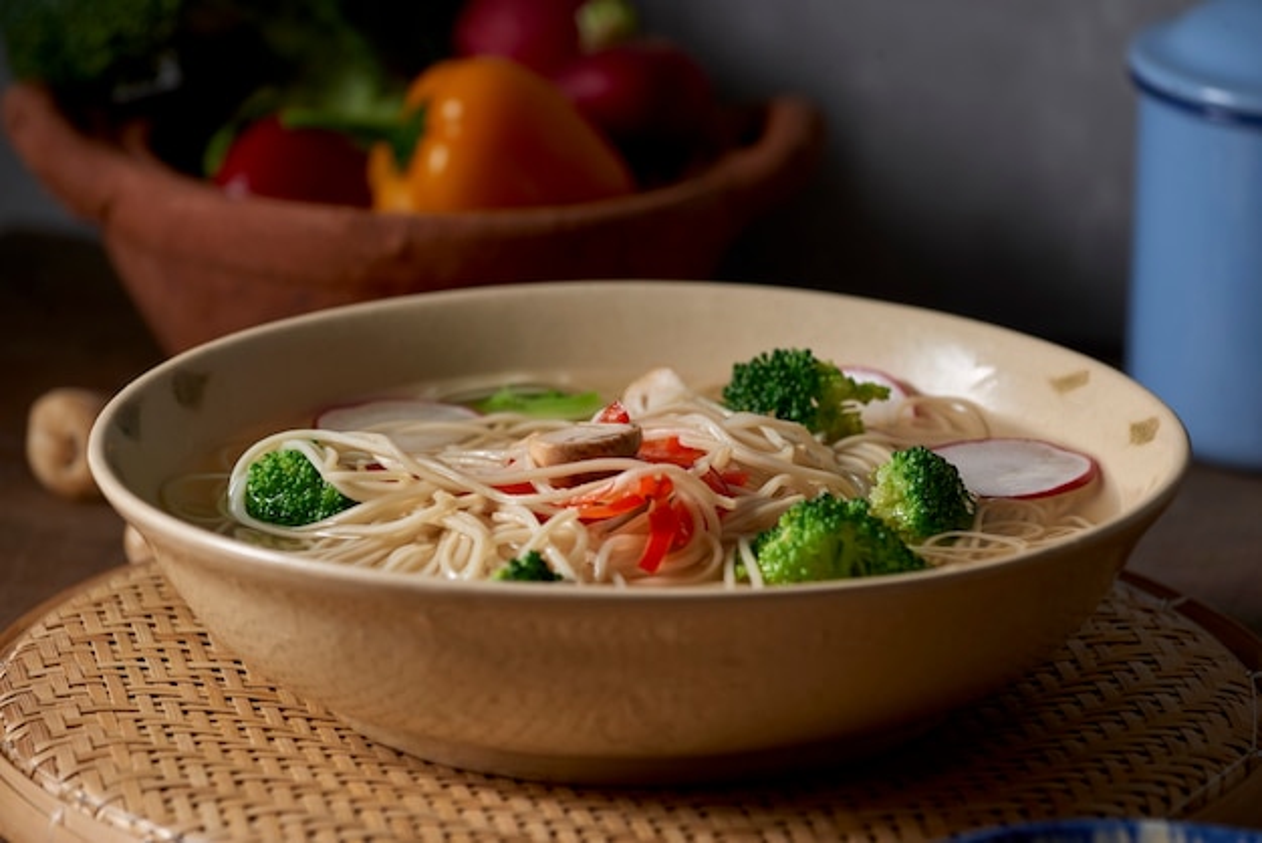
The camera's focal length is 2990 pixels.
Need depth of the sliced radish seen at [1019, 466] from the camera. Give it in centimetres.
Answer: That's 67.3 cm.
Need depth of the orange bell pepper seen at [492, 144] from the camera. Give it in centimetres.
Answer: That's 90.5 cm.
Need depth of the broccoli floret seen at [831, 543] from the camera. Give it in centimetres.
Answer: That's 59.4 cm.
